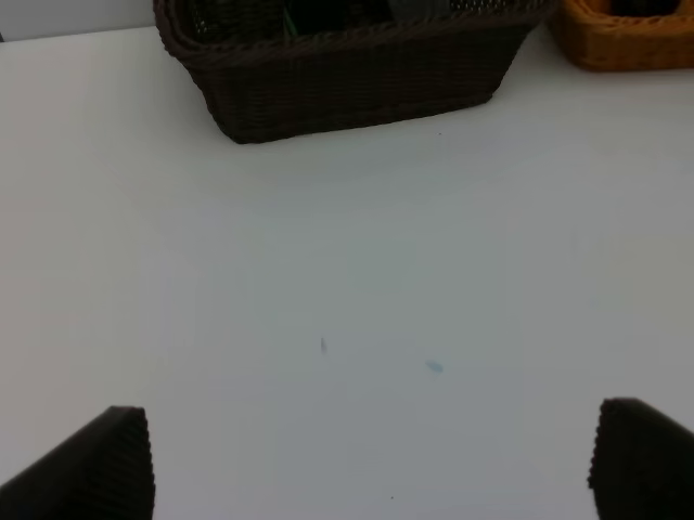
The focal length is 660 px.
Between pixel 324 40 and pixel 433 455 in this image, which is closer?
pixel 433 455

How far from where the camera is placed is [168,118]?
1.832ft

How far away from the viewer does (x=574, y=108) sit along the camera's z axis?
0.590m

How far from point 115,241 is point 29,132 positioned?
0.468 ft

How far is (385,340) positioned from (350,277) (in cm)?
5.6

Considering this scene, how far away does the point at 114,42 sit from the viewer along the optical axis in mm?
618

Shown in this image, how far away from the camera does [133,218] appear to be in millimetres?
491

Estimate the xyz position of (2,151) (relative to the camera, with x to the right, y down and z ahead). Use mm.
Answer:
(-277, -90, 525)

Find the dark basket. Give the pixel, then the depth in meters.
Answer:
(347,81), 0.508 meters

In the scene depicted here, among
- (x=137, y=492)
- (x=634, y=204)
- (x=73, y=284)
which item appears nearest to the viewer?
(x=137, y=492)

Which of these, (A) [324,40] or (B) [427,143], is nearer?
(A) [324,40]

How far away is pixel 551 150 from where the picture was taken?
21.93 inches

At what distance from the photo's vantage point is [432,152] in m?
0.548

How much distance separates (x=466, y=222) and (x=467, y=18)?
148mm

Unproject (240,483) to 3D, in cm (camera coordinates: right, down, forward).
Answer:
(-6.4, 12.4, 37.5)

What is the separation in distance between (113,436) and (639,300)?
43.1 centimetres

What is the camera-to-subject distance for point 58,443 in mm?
384

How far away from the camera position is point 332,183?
0.522m
